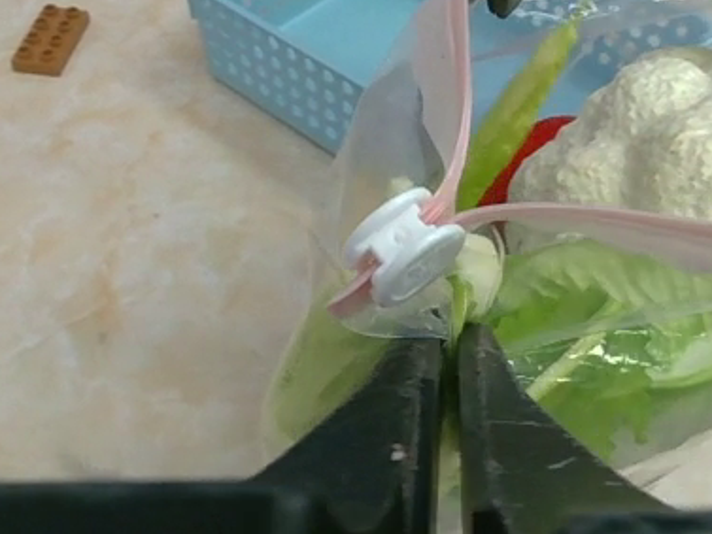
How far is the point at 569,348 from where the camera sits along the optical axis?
13.9 cm

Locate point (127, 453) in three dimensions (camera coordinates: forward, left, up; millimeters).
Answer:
(416, 110, -91)

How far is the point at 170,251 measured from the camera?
0.49m

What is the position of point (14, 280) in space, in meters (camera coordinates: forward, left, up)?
(0.478, 0.189, -0.007)

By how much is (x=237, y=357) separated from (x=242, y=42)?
203mm

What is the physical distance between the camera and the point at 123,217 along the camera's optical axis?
50.6cm

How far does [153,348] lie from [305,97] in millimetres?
178

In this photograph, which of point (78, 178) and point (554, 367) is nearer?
point (554, 367)

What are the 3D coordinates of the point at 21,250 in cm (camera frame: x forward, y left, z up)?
(49.0, 19.0, 1.0)

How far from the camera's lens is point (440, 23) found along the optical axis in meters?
0.15

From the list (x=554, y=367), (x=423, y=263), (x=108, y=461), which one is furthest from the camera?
(x=108, y=461)

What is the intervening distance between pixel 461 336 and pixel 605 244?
0.04 meters

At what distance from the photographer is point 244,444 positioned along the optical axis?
0.42 m

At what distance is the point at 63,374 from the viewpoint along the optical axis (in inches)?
17.39

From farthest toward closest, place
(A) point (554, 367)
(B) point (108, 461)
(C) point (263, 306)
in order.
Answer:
1. (C) point (263, 306)
2. (B) point (108, 461)
3. (A) point (554, 367)

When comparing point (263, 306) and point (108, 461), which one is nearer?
point (108, 461)

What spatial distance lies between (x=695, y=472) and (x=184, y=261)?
306mm

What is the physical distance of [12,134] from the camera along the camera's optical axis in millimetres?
545

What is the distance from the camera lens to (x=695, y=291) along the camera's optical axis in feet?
0.47

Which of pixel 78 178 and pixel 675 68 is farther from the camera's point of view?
pixel 78 178

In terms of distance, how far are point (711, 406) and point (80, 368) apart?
36.3cm

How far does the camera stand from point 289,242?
498 millimetres

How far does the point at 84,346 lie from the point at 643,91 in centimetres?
35.5
